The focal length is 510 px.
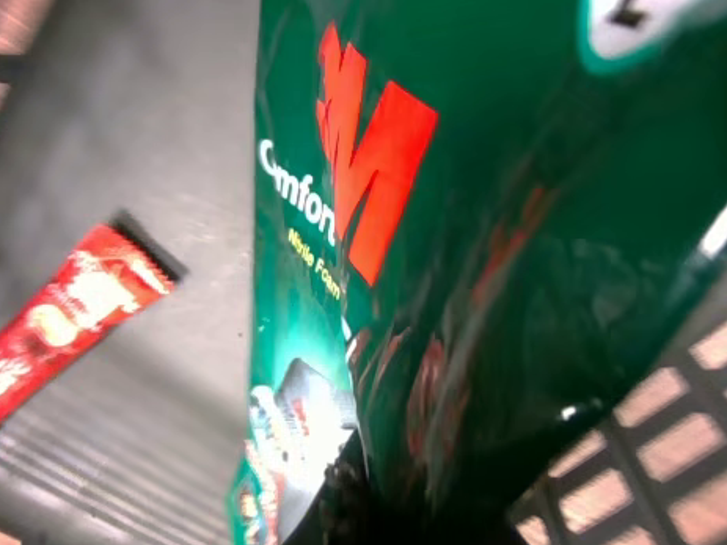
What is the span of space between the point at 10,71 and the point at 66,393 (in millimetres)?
141

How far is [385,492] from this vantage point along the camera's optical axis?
71mm

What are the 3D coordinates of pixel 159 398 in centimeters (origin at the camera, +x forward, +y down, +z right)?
(23.6, 5.6, -9.0)

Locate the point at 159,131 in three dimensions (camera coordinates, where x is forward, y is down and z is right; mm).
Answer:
(181, -48, -69)

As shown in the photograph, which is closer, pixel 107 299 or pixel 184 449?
pixel 107 299

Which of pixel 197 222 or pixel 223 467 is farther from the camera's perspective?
pixel 223 467

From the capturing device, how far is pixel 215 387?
0.754 feet

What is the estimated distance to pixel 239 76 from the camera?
16.8 cm

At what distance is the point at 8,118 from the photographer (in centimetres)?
17.8

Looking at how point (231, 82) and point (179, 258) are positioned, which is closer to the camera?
point (231, 82)

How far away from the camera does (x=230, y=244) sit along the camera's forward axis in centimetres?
19.7

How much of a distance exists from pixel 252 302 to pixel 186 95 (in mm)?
79

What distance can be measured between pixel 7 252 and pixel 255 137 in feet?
0.374

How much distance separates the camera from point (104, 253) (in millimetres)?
203

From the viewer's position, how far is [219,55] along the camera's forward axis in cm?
16.6

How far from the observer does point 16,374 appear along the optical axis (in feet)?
0.751

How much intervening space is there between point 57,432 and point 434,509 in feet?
0.807
